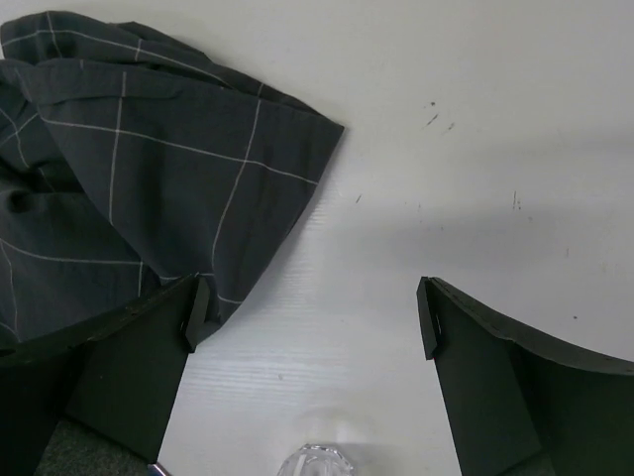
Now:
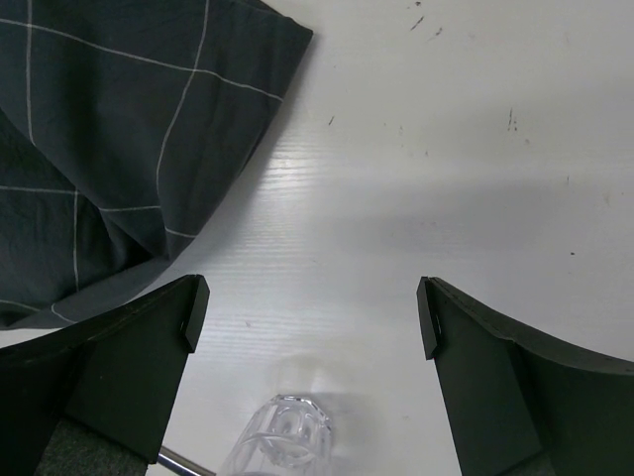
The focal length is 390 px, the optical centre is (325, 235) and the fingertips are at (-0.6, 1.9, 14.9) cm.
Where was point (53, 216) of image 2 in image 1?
[122, 284]
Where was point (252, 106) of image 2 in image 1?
[292, 191]
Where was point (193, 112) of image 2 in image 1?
[244, 196]
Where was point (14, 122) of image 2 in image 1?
[98, 207]
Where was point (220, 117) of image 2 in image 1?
[266, 201]
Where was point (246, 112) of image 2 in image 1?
[287, 195]
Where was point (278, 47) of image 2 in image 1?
[316, 141]
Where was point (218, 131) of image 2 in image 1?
[264, 213]
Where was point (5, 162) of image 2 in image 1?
[88, 240]
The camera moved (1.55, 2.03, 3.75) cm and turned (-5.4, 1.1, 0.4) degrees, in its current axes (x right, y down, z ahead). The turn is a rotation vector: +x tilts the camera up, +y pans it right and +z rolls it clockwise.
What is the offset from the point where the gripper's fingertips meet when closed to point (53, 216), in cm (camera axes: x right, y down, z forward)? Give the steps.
In image 1: (122, 284)
Lens distortion: small
With the camera's turn undone = (122, 284) rotated by (5.4, -1.1, -0.4) degrees = (114, 249)
Disparity in x = 114 - 53 = 61 px
Pixels from centre = 114 - 325 = -211 px
Depth = (focal length * move right - pixels from centre * move ahead) / disparity = (390 * 1.55 - (-211) * 3.75) / 61 = (604.5 - (-791.25)) / 61 = 1395.75 / 61 = 22.9 cm
Right of the camera: about -16.2 cm
Down from the camera: about -1.1 cm
Offset = (right, down, depth) - fingertips = (-16.2, -1.1, 22.9) - (-0.6, 1.9, 14.9) = (-15.6, -3.0, 8.0) cm
Would closing now pinch that exact spot? no
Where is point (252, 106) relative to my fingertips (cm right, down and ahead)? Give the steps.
In image 1: (292, 191)
Lens distortion: small
With the camera's turn undone = (292, 191) rotated by (5.4, -1.1, -0.4) degrees = (283, 153)
Disparity in y = 153 - 106 = 47 px
Pixels from centre = 153 - 235 = -82 px
Depth = (focal length * move down - pixels from centre * move ahead) / disparity = (390 * 2.03 - (-82) * 3.75) / 47 = (791.7 - (-307.5)) / 47 = 1099.2 / 47 = 23.4 cm
Right of the camera = (x - centre x) * depth / focal length = (252 - 325) * 23.4 / 390 = -4.4 cm
Down from the camera = (y - centre y) * depth / focal length = (106 - 235) * 23.4 / 390 = -7.7 cm
Offset = (right, down, depth) - fingertips = (-4.4, -7.7, 23.4) - (-0.6, 1.9, 14.9) = (-3.8, -9.6, 8.5) cm
Would closing now pinch that exact spot? no
